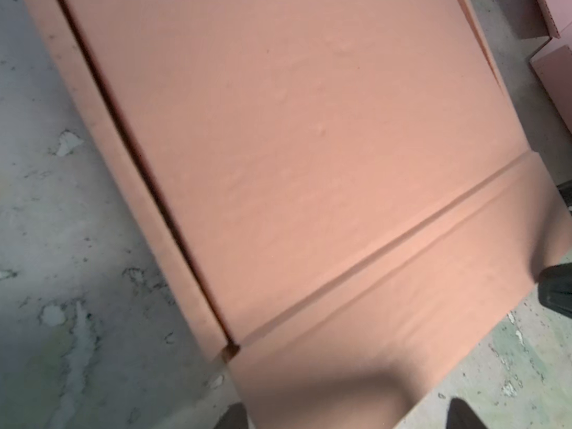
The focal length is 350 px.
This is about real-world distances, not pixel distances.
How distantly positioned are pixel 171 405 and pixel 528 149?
0.540 feet

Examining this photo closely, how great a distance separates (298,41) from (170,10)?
3.7 centimetres

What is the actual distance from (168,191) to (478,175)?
0.105 metres

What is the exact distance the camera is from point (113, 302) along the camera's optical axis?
12.7 cm

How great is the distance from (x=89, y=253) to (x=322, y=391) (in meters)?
0.087

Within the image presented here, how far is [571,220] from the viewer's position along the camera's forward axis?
0.136 metres

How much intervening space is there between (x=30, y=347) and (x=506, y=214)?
16.2 cm

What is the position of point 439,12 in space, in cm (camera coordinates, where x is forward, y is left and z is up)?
(13.7, -6.4, 7.8)

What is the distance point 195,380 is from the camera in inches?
5.09

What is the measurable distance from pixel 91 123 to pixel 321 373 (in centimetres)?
8.1

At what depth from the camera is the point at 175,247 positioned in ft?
0.305

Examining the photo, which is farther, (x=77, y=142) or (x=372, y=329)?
(x=77, y=142)

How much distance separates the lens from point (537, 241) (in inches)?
4.90

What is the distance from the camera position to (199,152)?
9.8 centimetres

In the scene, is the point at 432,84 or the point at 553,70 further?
the point at 553,70

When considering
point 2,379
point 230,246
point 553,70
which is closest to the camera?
point 230,246

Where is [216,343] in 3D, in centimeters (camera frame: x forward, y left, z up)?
(9.1, 1.6, -3.0)

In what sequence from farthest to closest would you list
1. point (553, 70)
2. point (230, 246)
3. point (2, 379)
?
point (553, 70) → point (2, 379) → point (230, 246)

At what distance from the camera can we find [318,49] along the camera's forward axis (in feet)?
0.379

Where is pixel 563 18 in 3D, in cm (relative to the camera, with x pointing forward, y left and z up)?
(24.5, -22.0, 14.6)

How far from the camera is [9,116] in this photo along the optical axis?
12.8cm

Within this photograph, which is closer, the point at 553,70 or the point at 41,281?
the point at 41,281

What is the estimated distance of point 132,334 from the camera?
0.415 feet
